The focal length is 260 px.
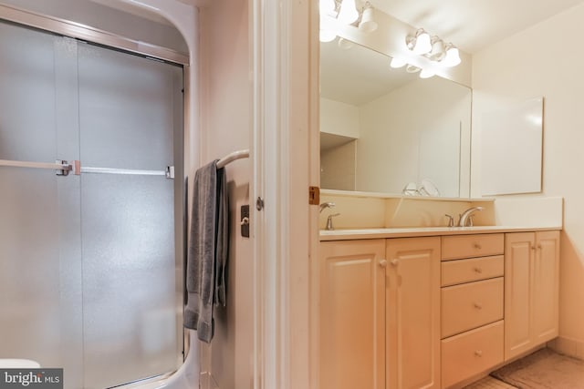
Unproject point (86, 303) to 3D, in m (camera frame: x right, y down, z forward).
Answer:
(-1.19, 0.63, 1.51)

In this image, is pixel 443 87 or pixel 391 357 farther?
pixel 443 87

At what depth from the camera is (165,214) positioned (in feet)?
5.52

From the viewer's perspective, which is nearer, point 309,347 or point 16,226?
point 309,347

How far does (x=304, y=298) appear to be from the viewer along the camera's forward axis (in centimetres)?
71

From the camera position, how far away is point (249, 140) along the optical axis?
0.82m

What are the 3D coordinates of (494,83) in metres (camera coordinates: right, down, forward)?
(1.67, -0.92, 2.16)

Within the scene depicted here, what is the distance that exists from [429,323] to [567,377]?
1116 mm

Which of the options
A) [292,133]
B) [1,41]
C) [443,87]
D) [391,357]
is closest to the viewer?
[292,133]

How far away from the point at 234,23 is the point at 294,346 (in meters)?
1.26

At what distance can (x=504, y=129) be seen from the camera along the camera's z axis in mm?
2080

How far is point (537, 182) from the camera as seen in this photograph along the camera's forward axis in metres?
1.90

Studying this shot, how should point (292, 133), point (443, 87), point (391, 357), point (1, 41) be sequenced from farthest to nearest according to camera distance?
point (443, 87)
point (1, 41)
point (391, 357)
point (292, 133)

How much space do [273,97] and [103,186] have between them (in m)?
1.40

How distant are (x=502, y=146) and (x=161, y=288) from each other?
2.73 meters

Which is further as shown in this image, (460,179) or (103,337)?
(460,179)

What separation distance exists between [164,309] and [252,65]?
1.59 meters

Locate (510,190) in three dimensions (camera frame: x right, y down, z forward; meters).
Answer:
(1.69, -0.03, 2.02)

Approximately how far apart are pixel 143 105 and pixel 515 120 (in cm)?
270

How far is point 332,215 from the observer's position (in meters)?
1.42

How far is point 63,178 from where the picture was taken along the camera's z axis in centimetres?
149

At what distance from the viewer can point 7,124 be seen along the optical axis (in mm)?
1390

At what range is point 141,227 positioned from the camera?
165 cm
